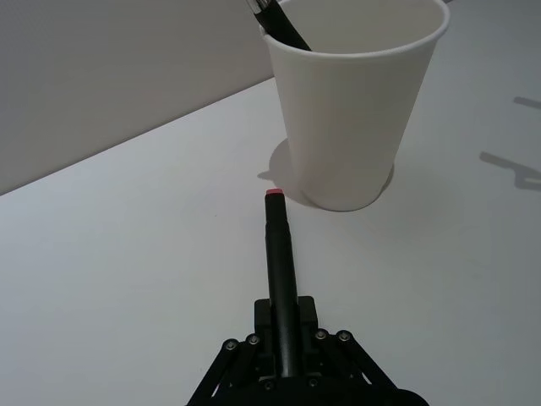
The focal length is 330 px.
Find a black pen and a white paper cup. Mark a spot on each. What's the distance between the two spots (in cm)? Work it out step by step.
Black pen: pixel (279, 22), depth ≈ 14.4 cm
White paper cup: pixel (356, 101), depth ≈ 15.2 cm
Offset across the image ≈ 4.8 cm
Depth offset = 15.2 - 14.4 = 0.8 cm
Straight-line distance = sqrt(offset across the image^2 + depth offset^2) = sqrt(4.8^2 + 0.8^2) = 4.9 cm
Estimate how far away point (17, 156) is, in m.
0.270
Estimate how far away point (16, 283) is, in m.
0.207
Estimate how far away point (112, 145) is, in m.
0.314
